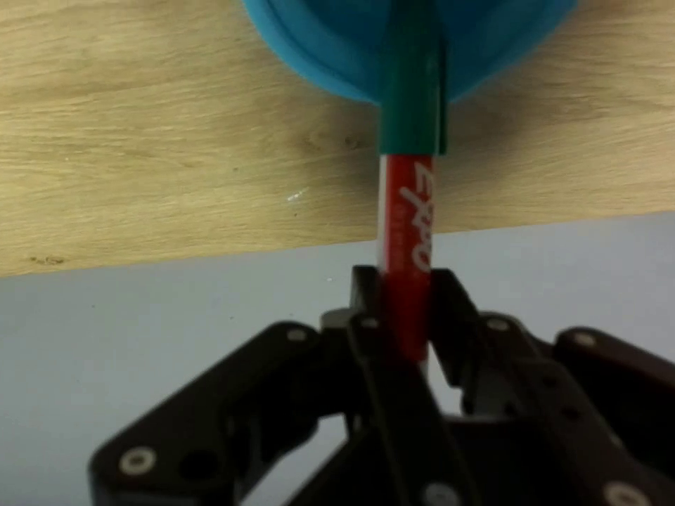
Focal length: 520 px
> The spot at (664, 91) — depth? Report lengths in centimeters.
27.1cm.
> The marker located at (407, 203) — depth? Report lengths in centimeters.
15.5cm.
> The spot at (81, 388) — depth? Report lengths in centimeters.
70.2cm.
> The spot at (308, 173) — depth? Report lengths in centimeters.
30.1cm.
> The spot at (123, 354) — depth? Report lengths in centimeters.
72.1cm.
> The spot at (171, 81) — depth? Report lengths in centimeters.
24.7cm.
